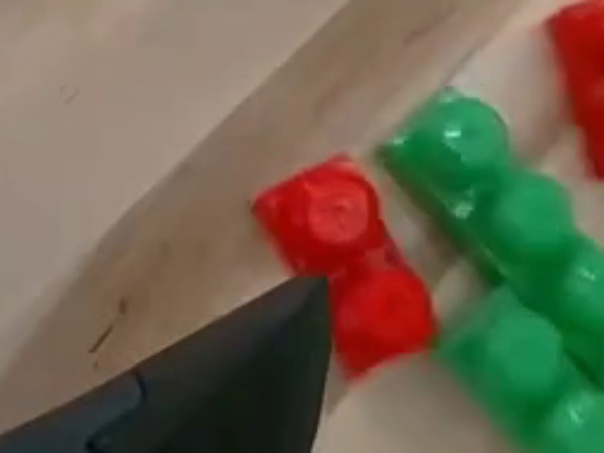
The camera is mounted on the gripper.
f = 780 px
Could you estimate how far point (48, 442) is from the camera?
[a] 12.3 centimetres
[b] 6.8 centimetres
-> [b] 6.8 centimetres
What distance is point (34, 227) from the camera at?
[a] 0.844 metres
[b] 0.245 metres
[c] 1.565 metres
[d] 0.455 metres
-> [b] 0.245 metres
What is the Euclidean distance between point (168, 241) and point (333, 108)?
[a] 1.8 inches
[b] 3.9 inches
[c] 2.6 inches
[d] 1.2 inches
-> [c] 2.6 inches
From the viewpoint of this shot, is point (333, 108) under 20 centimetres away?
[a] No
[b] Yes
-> [a] No
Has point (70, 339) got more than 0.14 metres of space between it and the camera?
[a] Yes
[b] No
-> [a] Yes
